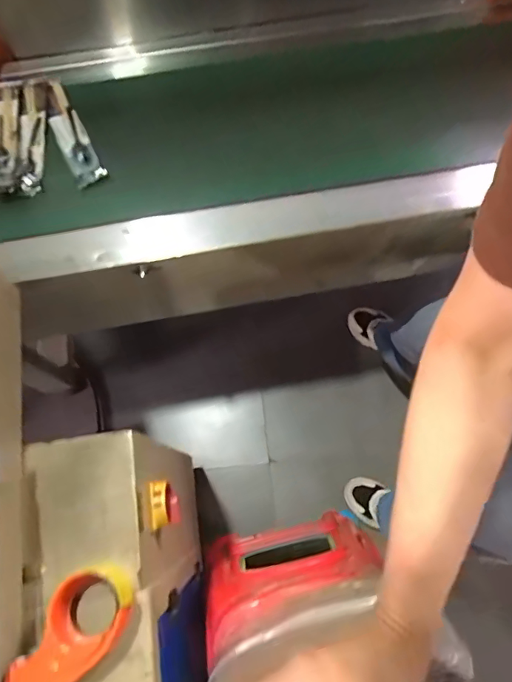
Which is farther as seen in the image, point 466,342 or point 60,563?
point 60,563

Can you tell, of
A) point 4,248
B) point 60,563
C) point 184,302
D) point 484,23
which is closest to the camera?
point 60,563

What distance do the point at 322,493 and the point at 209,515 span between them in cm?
30.4

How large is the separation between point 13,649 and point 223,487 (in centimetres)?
69.2

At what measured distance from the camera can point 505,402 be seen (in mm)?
325

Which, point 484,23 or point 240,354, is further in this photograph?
point 240,354

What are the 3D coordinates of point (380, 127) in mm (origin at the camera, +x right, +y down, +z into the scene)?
(304, -520, 1131)

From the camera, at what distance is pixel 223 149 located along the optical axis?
1.139 meters

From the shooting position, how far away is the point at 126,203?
3.714ft

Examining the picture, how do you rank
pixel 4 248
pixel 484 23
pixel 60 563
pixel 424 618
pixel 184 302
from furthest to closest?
1. pixel 484 23
2. pixel 184 302
3. pixel 4 248
4. pixel 60 563
5. pixel 424 618

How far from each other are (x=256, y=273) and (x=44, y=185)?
374 mm

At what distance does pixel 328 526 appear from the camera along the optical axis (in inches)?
40.55

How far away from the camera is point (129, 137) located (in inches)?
38.95

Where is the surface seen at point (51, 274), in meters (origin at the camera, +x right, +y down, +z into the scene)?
(-0.303, -0.098, 0.686)

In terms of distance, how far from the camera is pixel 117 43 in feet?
2.648

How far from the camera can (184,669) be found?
973mm

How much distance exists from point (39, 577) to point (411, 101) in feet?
3.930

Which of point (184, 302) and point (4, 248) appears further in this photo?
point (184, 302)

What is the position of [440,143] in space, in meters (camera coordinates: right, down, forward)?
(0.481, -0.516, 1.209)

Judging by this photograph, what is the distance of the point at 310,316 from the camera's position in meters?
1.327

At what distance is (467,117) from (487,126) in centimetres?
6.8

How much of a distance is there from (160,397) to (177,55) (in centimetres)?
87.0

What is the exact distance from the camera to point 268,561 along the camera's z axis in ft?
3.410
